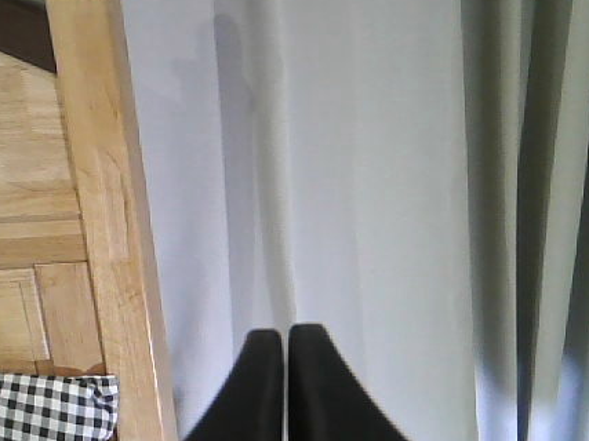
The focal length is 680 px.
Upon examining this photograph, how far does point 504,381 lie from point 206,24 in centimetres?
66.4

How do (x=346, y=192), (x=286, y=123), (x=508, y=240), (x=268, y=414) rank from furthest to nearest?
(x=508, y=240)
(x=346, y=192)
(x=286, y=123)
(x=268, y=414)

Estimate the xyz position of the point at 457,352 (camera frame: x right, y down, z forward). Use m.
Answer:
(0.211, 0.171, 0.900)

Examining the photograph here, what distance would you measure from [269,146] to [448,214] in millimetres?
241

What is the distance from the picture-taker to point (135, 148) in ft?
2.498

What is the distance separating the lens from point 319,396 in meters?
0.094

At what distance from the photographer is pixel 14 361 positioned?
0.829 m

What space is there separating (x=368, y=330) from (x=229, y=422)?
0.834 metres

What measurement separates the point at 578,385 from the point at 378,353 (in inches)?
14.46

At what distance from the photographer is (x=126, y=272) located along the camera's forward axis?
2.539 ft

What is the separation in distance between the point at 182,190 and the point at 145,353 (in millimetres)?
214

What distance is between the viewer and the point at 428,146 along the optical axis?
841 mm

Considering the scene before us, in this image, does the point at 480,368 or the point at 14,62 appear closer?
the point at 14,62

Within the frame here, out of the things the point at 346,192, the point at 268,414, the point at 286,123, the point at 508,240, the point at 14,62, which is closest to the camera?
the point at 268,414

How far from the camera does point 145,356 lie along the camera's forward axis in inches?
31.89

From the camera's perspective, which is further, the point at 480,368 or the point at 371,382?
the point at 480,368

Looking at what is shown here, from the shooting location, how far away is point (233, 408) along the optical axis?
90 millimetres

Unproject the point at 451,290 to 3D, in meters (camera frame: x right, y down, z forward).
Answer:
(0.200, 0.089, 0.882)

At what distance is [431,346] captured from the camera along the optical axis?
2.958 feet

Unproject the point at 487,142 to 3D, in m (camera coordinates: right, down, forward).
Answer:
(0.260, -0.105, 0.927)

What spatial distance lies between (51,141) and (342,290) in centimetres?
39.7

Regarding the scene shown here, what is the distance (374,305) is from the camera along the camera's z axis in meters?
0.897
